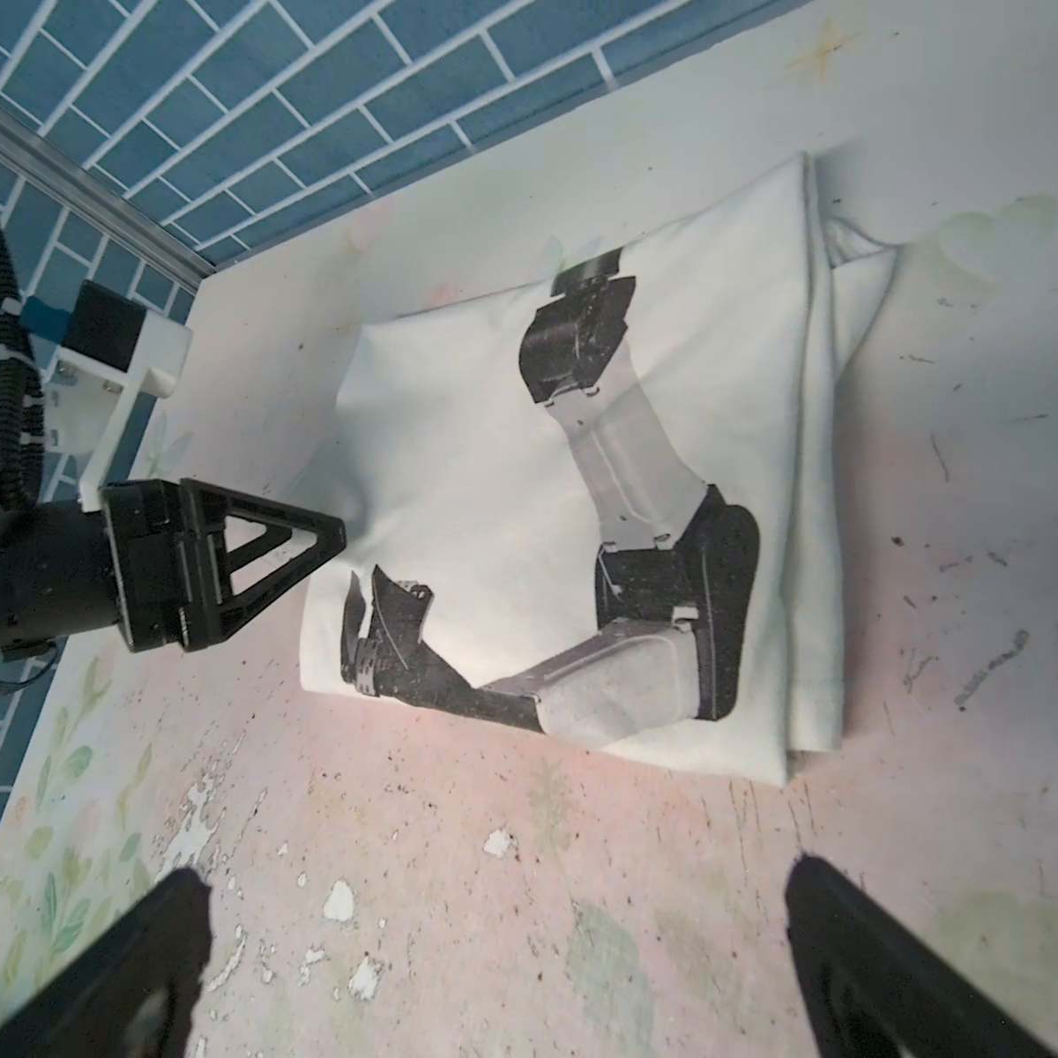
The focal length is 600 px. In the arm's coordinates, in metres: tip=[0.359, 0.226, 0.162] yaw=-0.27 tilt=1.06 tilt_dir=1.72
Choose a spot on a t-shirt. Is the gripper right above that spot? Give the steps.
T-shirt: at (453, 438)
Going straight down, the gripper lands at: (740, 873)
Gap right in the image ≈ -0.107 m
Gap up in the image ≈ 0.201 m
Image right, in the arm's axes = (cos(yaw), sin(yaw)) = (cos(-0.27), sin(-0.27)) = (0.964, -0.267)
Image up, in the arm's axes = (-sin(yaw), cos(yaw)) = (0.267, 0.964)
Move = gap right · image right + gap up · image up = -0.107 · (0.964, -0.267) + 0.201 · (0.267, 0.964) = (-0.049, 0.222) m
Target = tip + move = (0.359, 0.226) + (-0.049, 0.222) = (0.310, 0.448) m
Distance to move = √((-0.049)² + 0.222²) = 0.227 m
Lined up (within 0.02 m)? 0.227 ≥ 0.02, so no
